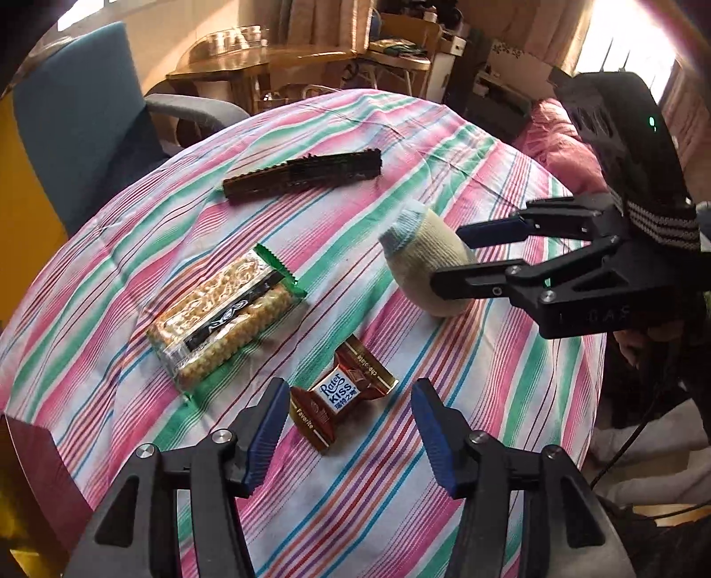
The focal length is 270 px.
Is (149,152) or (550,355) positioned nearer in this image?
(550,355)

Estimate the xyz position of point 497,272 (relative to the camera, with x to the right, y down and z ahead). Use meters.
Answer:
(0.073, -0.019, 0.120)

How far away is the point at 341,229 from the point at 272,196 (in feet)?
0.254

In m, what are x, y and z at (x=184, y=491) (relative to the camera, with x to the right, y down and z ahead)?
(-0.098, 0.108, 0.113)

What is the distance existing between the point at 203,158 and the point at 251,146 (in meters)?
0.061

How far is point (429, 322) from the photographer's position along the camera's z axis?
0.182 m

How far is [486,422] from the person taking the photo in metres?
0.149

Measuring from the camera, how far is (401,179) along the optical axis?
0.261 metres

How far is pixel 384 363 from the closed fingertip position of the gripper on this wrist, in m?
0.042

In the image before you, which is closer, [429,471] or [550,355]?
[429,471]

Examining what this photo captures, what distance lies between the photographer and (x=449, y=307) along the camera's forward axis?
0.158 m

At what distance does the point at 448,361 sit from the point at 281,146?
0.949ft

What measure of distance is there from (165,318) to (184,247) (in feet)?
0.238

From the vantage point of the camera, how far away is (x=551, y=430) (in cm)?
14.6

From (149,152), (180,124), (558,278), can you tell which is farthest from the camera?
(180,124)

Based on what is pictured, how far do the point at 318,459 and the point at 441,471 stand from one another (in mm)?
83

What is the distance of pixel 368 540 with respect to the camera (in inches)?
4.40

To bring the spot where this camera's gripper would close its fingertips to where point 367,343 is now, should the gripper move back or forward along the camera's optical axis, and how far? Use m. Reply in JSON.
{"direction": "forward", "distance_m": 0.041}

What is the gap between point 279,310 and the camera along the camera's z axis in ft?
0.562

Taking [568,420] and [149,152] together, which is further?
[149,152]

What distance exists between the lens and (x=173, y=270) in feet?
0.590

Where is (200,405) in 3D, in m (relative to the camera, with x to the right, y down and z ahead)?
(-0.092, 0.058, 0.143)

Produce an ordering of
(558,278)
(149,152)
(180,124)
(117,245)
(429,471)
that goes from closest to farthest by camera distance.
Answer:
(558,278) → (429,471) → (117,245) → (149,152) → (180,124)

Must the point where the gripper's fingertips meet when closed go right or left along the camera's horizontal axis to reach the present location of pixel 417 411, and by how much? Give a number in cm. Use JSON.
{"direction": "right", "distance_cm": 3.0}

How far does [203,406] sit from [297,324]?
8.1 cm

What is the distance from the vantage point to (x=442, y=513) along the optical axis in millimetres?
121

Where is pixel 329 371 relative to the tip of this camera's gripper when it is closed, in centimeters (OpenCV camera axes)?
(-1.1, -0.1, 1.9)
